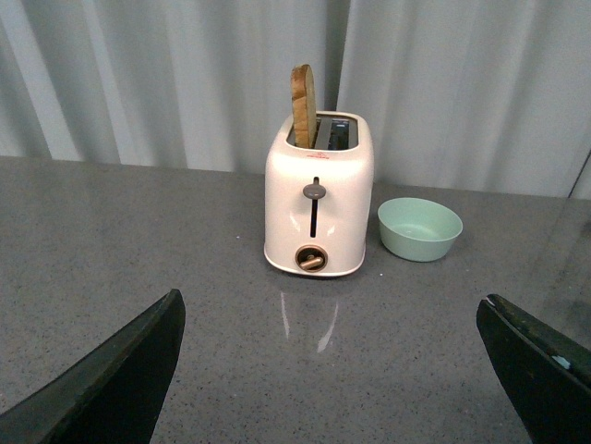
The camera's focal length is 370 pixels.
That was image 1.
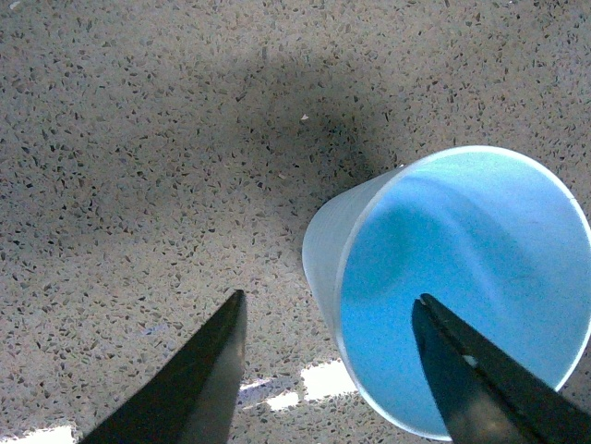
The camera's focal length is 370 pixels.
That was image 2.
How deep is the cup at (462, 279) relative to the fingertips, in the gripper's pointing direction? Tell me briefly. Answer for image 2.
Around 35 millimetres to go.
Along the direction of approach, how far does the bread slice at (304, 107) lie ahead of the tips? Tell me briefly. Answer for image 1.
378 millimetres ahead.
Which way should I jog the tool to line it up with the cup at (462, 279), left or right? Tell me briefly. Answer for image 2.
right
